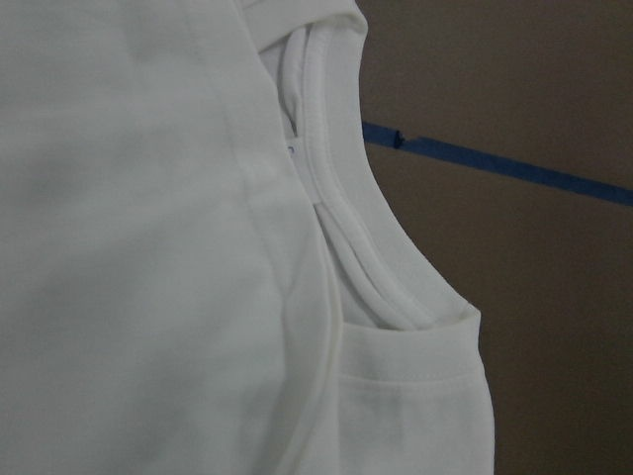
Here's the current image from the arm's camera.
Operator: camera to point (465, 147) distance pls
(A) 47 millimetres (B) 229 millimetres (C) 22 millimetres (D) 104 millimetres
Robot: B
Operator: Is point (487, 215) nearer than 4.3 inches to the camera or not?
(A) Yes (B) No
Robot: B
